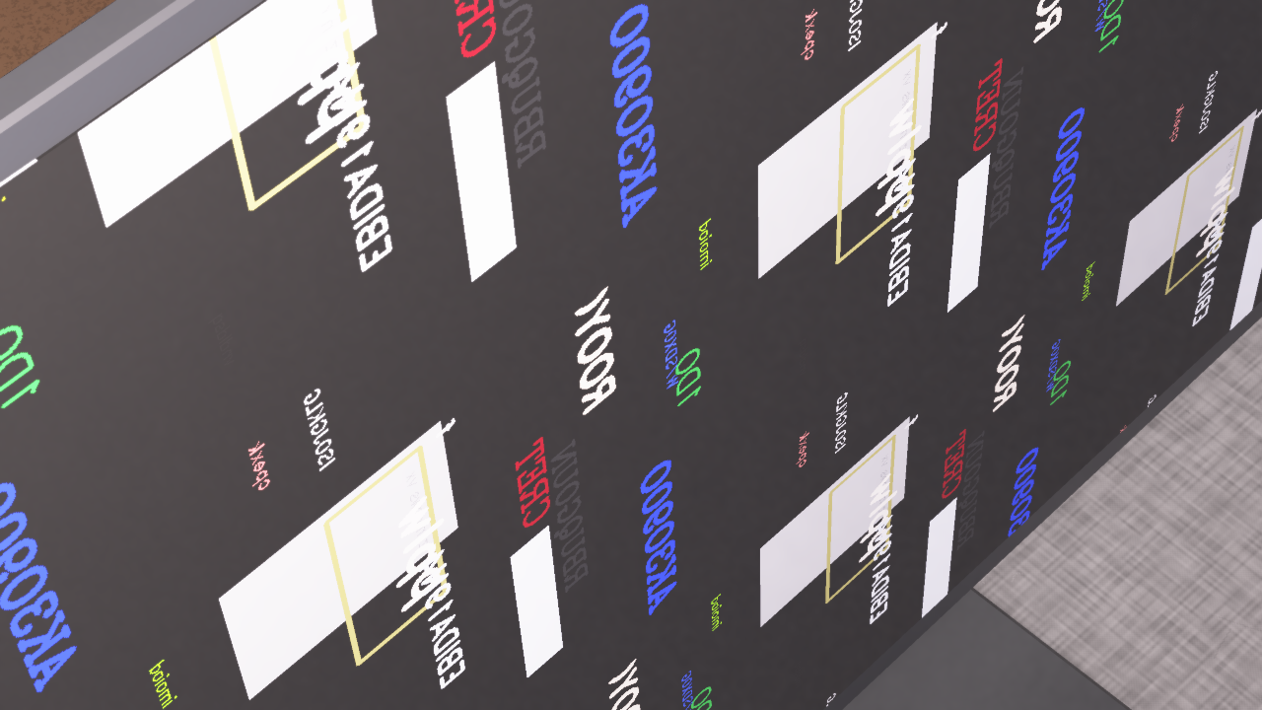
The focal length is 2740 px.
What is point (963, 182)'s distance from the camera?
0.589 meters

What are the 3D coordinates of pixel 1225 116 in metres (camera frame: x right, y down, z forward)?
(0.148, -0.059, 0.682)

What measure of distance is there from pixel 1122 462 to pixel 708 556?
295 mm

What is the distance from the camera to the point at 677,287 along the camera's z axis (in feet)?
1.708

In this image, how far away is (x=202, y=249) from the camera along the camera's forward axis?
40.4 centimetres

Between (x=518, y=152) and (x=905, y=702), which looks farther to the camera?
(x=905, y=702)

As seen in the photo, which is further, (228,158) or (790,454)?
(790,454)

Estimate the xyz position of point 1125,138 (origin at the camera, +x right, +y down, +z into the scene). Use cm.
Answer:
(11.6, -5.1, 64.2)

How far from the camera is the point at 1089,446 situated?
750 millimetres

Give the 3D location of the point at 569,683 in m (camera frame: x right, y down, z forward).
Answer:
(-0.013, 0.071, 0.587)

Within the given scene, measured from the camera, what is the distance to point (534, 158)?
1.499 ft

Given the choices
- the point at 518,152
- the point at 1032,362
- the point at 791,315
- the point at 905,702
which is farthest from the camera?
the point at 905,702

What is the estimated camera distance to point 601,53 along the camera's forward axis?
45.4 cm

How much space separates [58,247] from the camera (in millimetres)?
379

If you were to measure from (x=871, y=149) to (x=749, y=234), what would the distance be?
0.116 ft

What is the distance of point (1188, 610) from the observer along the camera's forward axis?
83.0 centimetres

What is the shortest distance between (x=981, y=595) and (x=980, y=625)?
0.012 metres

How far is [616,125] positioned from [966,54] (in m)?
0.112

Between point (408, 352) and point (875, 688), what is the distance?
37.4 centimetres

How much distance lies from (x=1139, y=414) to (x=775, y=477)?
19.5 cm

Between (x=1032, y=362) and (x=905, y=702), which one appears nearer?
(x=1032, y=362)

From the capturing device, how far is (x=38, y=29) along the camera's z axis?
0.994 meters

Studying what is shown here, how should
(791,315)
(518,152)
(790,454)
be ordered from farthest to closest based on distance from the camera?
(790,454), (791,315), (518,152)
